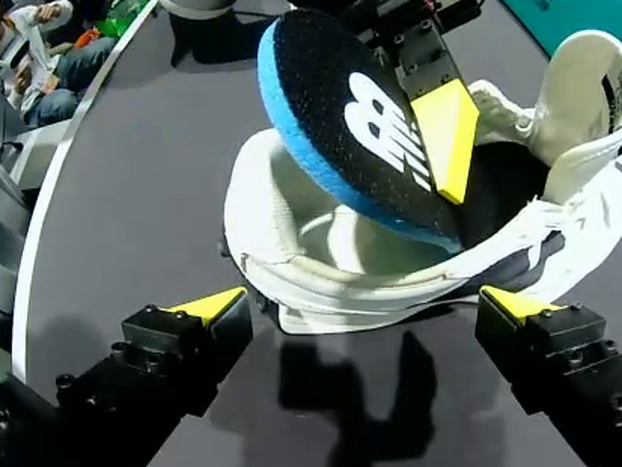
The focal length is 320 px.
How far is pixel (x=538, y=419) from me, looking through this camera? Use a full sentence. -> Relative to the camera, pixel (x=538, y=419) sits at a depth of 6.1 in.
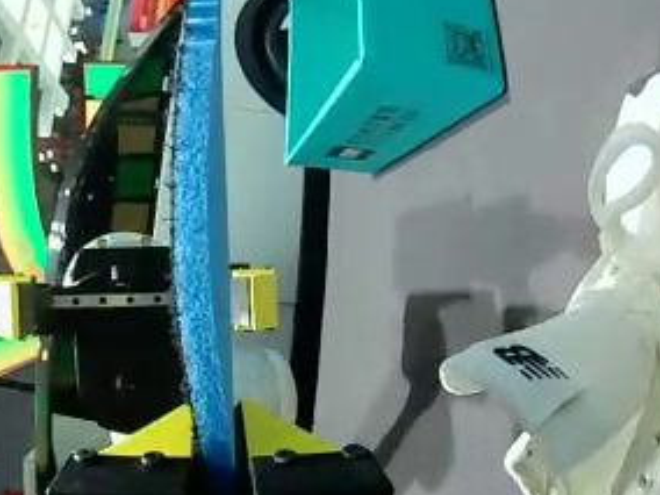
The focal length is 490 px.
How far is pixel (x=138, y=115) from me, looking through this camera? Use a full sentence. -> Relative to the camera, pixel (x=138, y=115) sits at a depth of 98.3 in.
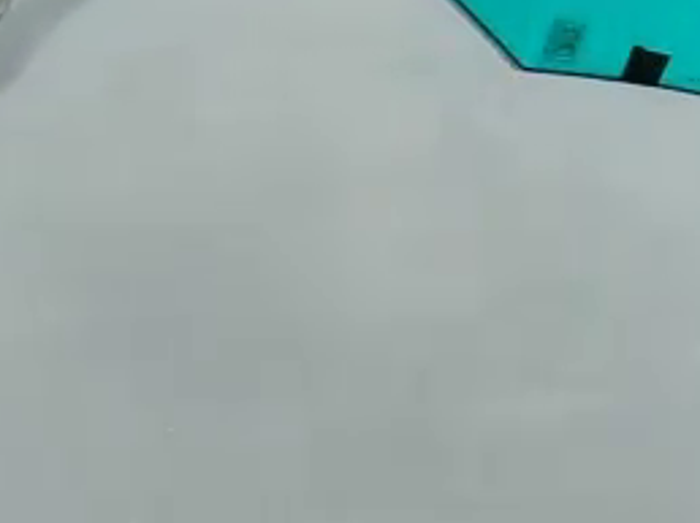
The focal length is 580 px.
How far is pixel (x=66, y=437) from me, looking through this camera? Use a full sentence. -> Relative to the camera, pixel (x=66, y=437) sits at a depth of 9.5 in.
